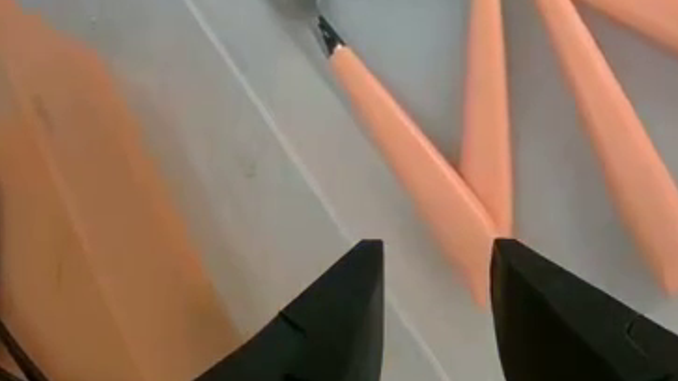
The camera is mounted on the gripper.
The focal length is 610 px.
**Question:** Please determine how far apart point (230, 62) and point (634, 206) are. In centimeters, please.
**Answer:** 17.6 centimetres

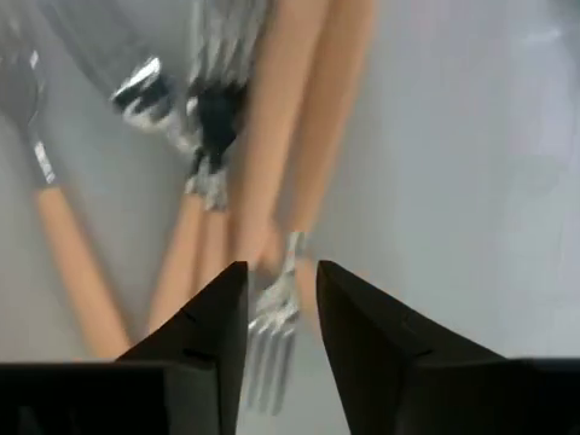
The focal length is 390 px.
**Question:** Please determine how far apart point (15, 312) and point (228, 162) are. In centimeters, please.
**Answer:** 13.6 centimetres

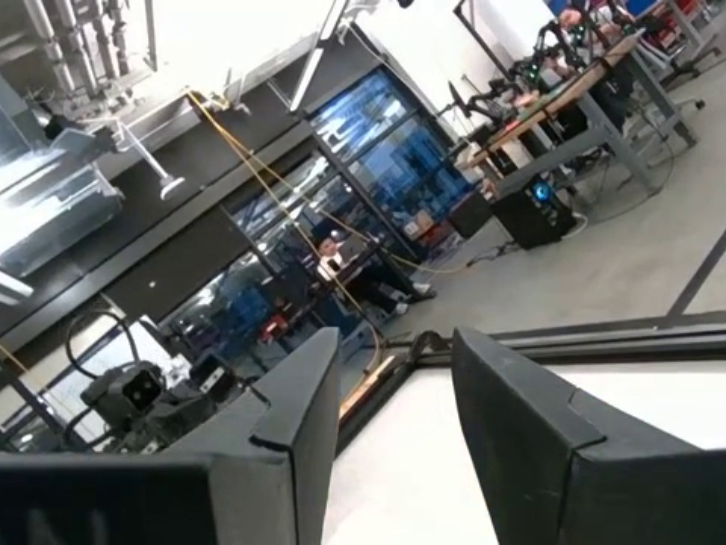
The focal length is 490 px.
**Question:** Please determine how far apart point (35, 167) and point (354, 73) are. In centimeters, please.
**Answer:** 296.2 centimetres

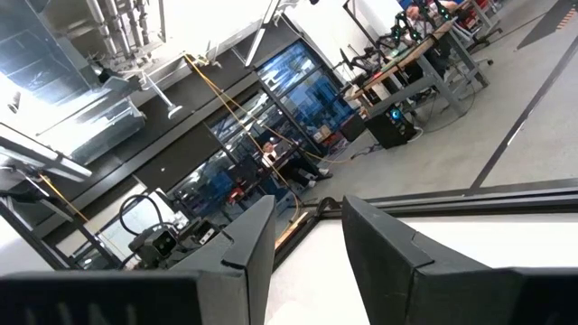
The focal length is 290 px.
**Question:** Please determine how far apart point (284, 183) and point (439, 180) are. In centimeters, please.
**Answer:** 273.8 centimetres

